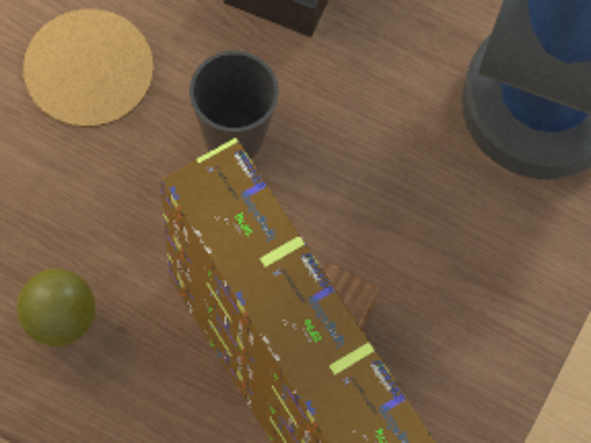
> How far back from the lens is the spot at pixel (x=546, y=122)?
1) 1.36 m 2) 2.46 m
1
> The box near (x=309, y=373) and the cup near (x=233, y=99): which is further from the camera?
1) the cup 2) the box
1
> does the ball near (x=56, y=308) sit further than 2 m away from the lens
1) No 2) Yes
1
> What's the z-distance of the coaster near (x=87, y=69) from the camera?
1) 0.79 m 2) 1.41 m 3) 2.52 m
2
